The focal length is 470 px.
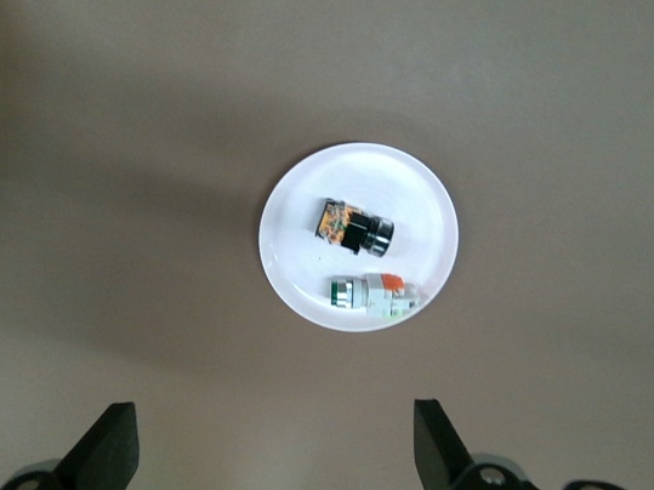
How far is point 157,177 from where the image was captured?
1.419ft

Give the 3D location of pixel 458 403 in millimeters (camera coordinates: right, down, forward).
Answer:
(142, 172, 517)

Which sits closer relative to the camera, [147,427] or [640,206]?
[640,206]

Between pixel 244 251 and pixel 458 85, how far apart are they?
0.813 feet

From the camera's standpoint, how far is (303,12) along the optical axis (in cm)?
38.9

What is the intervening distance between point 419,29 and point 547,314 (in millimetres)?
304

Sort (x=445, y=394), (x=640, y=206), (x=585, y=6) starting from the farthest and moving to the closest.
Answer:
(x=445, y=394) > (x=640, y=206) > (x=585, y=6)

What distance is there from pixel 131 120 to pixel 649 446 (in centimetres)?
64.7

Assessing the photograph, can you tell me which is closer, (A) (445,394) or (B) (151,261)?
(B) (151,261)

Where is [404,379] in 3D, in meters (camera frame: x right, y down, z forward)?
(0.082, 0.143, 0.507)

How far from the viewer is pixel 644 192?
0.444 metres

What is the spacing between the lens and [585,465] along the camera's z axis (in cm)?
54.7

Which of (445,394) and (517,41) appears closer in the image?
(517,41)

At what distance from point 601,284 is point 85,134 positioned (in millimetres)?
515

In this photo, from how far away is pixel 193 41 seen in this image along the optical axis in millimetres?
395

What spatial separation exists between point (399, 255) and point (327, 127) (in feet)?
0.455

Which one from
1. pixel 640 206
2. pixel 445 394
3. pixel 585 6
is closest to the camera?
pixel 585 6

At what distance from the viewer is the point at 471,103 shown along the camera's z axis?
416 millimetres

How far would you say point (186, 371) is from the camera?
1.642 feet

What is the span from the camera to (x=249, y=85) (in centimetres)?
40.8

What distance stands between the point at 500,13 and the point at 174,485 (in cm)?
60.2

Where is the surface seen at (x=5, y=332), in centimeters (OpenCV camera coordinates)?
(-34.3, 9.4, 48.3)

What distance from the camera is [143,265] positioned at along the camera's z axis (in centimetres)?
46.0
